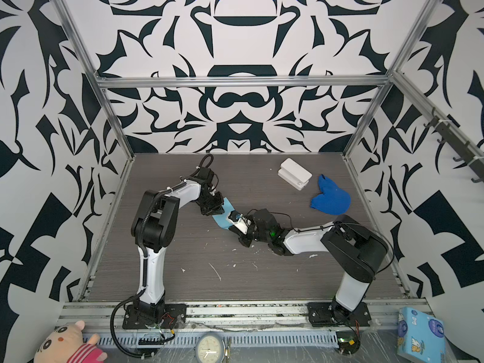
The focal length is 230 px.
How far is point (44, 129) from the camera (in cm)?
69.9
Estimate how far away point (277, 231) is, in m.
0.752
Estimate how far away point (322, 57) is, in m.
0.899
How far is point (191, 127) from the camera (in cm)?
117.1
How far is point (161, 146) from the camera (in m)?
1.257
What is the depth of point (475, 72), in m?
0.635
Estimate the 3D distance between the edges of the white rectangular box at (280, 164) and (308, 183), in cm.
15.8
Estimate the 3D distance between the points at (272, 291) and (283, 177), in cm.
52.6
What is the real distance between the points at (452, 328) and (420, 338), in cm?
11.6
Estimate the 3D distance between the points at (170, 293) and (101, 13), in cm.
100.4
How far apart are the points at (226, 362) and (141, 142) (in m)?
1.030
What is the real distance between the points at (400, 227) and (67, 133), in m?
1.304
